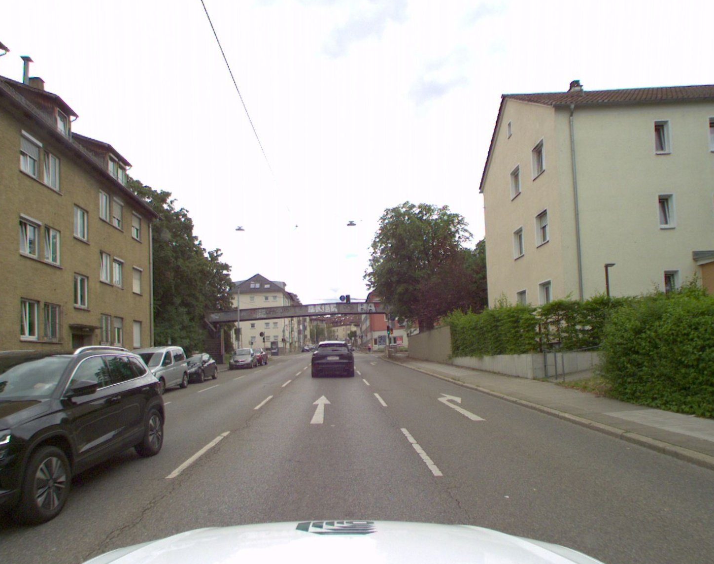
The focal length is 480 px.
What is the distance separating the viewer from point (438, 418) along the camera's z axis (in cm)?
926

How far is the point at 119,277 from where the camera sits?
76.0 ft

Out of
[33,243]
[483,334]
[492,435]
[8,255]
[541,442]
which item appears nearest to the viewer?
[541,442]

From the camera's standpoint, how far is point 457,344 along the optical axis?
85.8 feet

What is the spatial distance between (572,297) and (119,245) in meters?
20.6

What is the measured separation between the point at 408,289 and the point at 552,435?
28.8m

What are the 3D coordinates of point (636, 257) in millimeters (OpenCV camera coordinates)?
(10540, -823, 19105)

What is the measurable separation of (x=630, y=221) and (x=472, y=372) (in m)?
8.22

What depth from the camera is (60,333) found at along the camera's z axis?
17.4 meters

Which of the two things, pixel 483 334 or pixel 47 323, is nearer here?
pixel 47 323

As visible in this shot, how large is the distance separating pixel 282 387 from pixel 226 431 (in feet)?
27.5

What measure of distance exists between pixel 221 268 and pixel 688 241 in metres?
51.3

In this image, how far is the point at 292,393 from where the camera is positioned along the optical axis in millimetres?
14531

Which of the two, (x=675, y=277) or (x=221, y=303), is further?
(x=221, y=303)

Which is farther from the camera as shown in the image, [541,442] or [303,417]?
[303,417]

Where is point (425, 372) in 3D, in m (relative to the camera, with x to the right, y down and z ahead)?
(3.24, 4.41, 23.16)

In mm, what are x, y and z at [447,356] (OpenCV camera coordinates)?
(5248, 4413, 28133)

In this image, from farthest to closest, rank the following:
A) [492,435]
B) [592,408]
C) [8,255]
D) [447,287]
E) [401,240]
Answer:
[401,240] → [447,287] → [8,255] → [592,408] → [492,435]

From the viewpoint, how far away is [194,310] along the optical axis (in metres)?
38.5

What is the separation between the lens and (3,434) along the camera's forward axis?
13.0 feet

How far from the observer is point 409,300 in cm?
3736

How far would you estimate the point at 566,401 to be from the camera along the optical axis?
1074 centimetres

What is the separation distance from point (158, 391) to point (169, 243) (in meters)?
27.9
